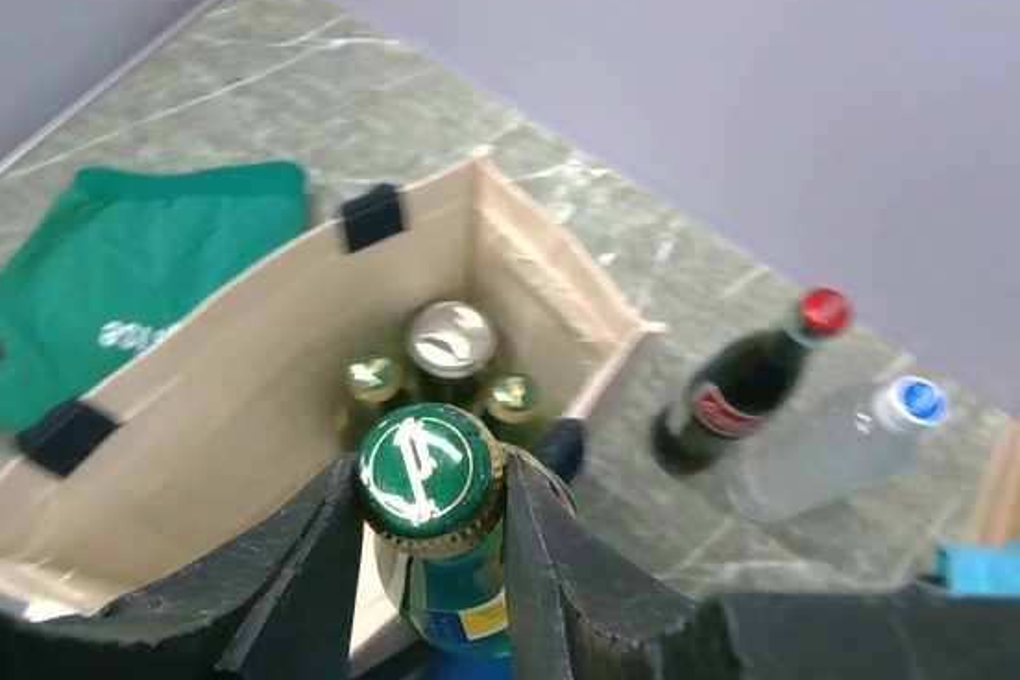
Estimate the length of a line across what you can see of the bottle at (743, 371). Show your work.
Physical size ≈ 5.0 cm
Edge pixels: (723, 351), (779, 408)
Size in pixels = √((779 - 723)² + (408 - 351)²) = 80 px
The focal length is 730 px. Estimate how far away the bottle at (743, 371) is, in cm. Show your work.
Depth = focal length · physical size / size in pixels = 730 · 5.0 / 80 = 45.6 cm
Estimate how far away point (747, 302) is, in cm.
66.8
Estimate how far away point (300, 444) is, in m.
0.547
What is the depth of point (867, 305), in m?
0.651
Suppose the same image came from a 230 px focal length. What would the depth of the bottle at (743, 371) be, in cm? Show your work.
Depth = focal length · physical size / size in pixels = 230 · 5.0 / 80 = 14.4 cm
